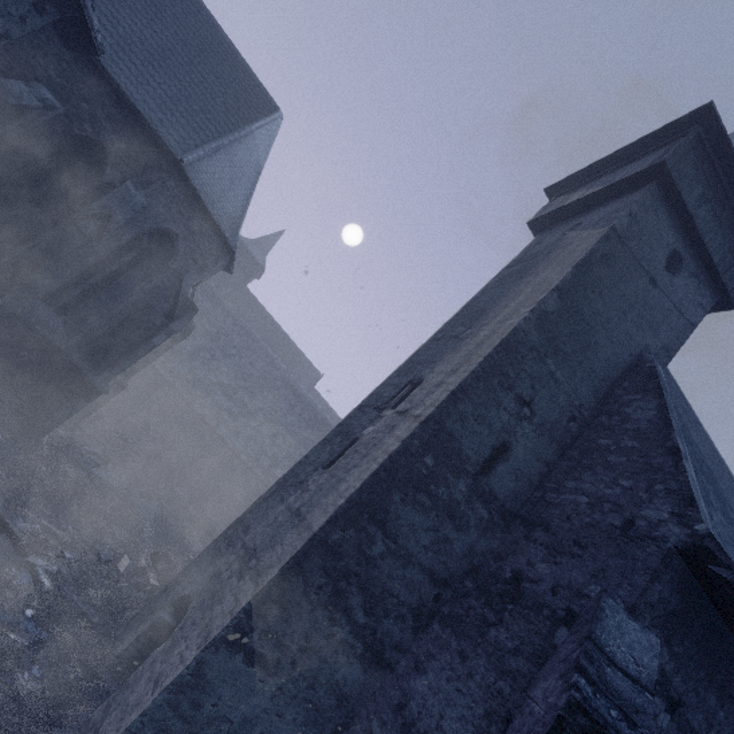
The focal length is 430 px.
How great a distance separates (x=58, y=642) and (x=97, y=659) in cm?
65

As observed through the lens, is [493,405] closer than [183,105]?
Yes

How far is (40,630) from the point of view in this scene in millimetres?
6726

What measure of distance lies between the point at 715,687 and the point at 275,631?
5742 mm

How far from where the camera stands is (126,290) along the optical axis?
11801mm

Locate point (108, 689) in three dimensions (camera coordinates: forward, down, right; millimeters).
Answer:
(6795, 5130, -4115)

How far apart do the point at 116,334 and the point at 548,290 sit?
427 inches

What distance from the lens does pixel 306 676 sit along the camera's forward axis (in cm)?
589

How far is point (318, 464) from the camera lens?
27.1 feet

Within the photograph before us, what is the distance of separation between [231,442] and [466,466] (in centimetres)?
2047

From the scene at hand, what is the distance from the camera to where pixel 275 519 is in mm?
7394

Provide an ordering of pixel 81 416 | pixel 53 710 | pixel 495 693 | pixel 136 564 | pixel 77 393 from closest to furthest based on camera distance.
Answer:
pixel 495 693, pixel 53 710, pixel 136 564, pixel 77 393, pixel 81 416

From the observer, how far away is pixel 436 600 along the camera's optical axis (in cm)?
666

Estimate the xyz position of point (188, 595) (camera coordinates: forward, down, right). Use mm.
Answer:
(7252, 3876, -3021)

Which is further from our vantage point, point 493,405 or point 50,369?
point 50,369

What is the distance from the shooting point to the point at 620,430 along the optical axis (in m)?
7.34

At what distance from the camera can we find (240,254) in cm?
4214

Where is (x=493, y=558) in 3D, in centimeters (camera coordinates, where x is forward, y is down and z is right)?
(683, 310, 204)

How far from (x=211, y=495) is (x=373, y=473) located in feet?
66.2

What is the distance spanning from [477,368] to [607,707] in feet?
14.9

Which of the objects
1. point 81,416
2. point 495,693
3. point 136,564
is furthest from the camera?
point 81,416

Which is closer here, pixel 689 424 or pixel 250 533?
pixel 250 533

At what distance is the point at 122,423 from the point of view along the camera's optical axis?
21.1 m
